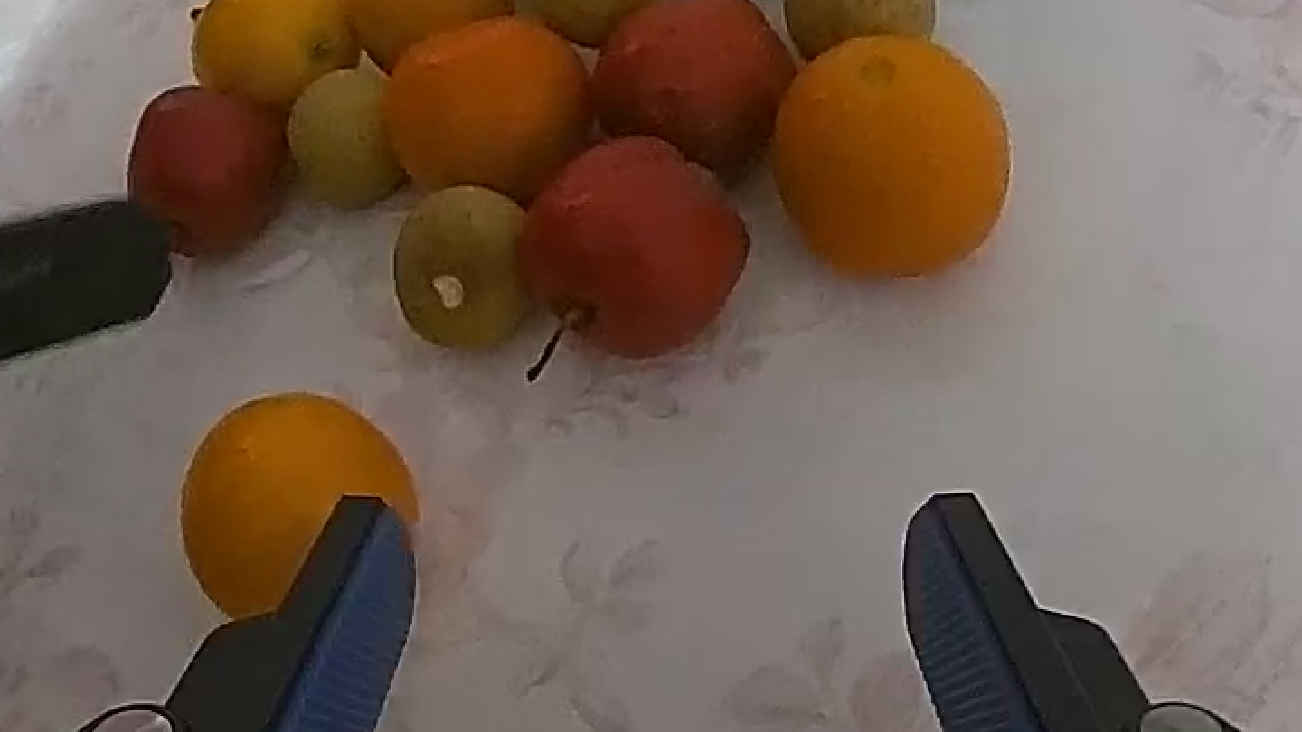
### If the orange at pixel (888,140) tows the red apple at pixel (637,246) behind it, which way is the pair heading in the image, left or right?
Right

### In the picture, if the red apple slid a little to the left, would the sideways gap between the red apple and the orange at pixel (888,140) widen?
Yes

